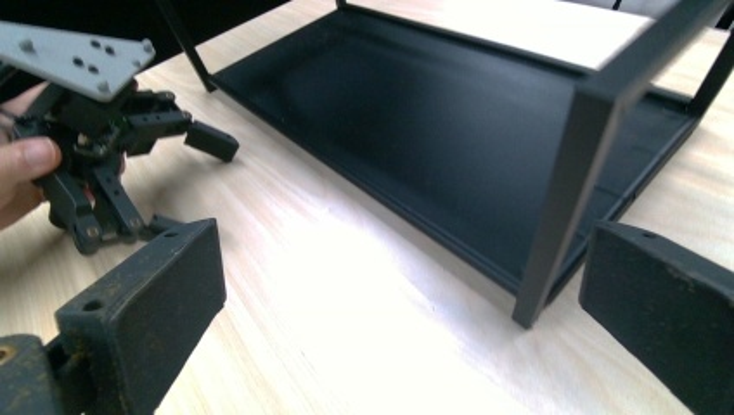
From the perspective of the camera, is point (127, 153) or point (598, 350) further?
point (127, 153)

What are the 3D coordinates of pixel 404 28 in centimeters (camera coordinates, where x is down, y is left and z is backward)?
(-18.9, -4.0, -39.6)

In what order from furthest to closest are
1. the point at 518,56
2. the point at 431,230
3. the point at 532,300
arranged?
1. the point at 518,56
2. the point at 431,230
3. the point at 532,300

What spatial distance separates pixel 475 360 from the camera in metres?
0.173

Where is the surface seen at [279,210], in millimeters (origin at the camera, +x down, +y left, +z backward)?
(2, 59, -256)

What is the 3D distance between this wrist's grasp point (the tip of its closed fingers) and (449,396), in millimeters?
97

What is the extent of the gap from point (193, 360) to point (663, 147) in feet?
0.973

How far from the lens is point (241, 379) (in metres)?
0.184

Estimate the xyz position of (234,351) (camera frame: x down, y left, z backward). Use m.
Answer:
(0.075, 0.068, -0.194)

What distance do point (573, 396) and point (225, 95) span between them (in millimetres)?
370

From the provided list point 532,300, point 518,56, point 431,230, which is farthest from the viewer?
point 518,56

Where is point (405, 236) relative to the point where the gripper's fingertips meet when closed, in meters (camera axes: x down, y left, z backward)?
(0.011, -0.015, -0.114)

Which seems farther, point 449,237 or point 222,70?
point 222,70

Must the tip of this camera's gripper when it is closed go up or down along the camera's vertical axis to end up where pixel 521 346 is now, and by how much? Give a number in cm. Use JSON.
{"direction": "down", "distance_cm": 5.8}

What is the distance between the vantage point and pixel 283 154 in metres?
0.297

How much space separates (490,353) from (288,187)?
6.68 inches

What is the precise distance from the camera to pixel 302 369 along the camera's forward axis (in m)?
0.182

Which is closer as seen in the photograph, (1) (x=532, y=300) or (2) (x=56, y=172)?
(1) (x=532, y=300)

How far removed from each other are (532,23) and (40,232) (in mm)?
470

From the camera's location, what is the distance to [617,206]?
20.6 centimetres

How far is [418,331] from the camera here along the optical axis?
7.33 inches

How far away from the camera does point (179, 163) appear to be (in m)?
0.310

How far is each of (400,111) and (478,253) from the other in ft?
0.471

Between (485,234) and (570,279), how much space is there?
4.7cm

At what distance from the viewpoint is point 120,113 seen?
241 millimetres

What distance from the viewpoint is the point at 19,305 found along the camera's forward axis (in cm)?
24.3

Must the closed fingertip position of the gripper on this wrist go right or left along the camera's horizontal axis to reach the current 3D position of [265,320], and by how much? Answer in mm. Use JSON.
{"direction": "left", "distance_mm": 63}
